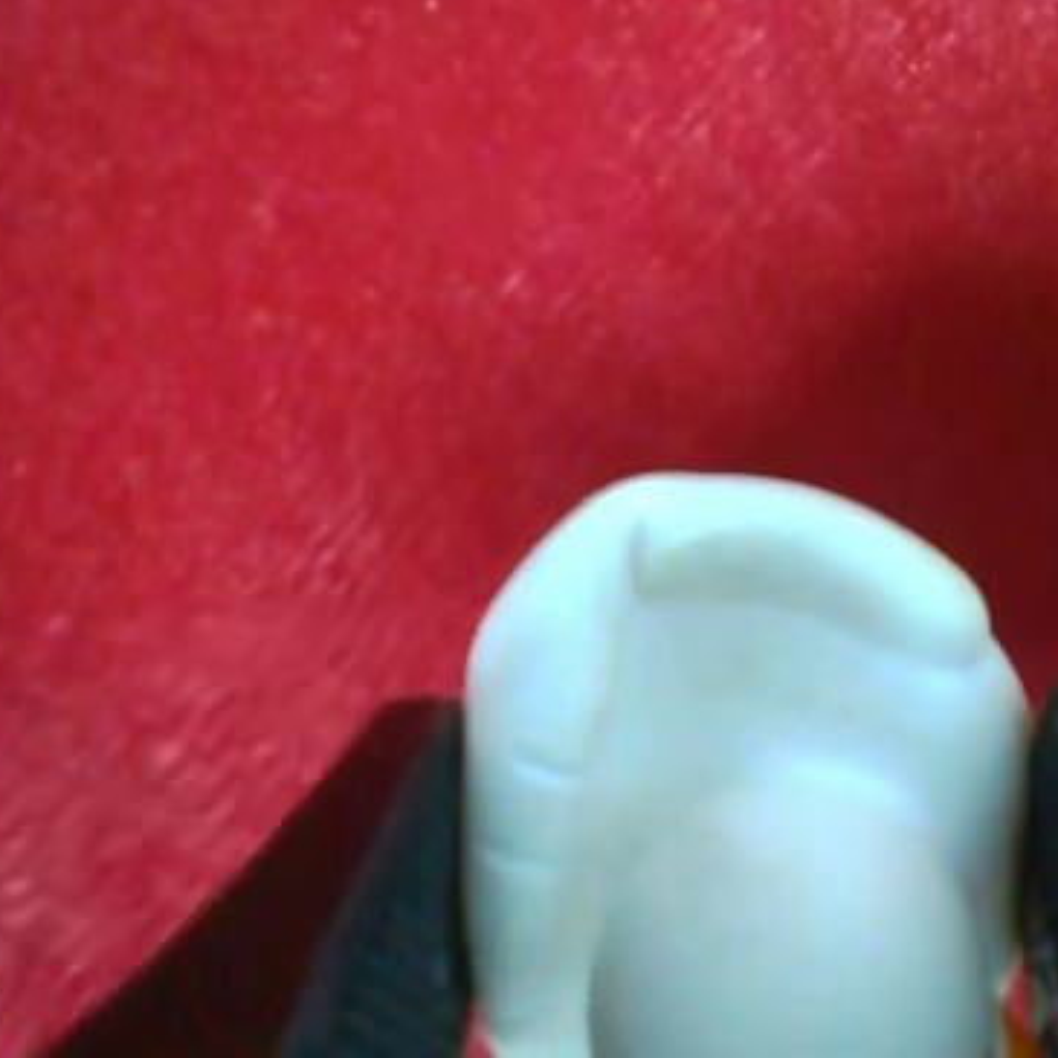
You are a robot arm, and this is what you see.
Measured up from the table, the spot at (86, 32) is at 0cm.
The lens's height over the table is 17cm.
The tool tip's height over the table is 5cm.
